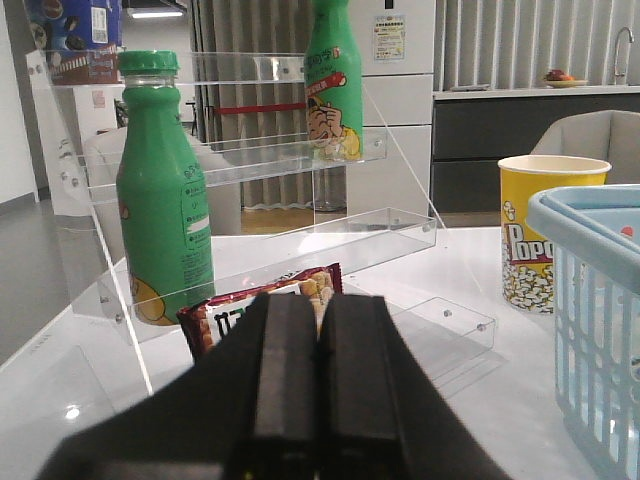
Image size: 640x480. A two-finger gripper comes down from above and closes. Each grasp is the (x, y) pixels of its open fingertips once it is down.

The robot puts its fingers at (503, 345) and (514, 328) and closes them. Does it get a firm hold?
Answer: No

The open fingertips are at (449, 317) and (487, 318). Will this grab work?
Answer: No

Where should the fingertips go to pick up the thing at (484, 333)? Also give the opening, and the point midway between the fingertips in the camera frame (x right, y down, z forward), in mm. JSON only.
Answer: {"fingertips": [[459, 330], [513, 348]], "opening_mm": 60, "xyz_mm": [177, 131, 531]}

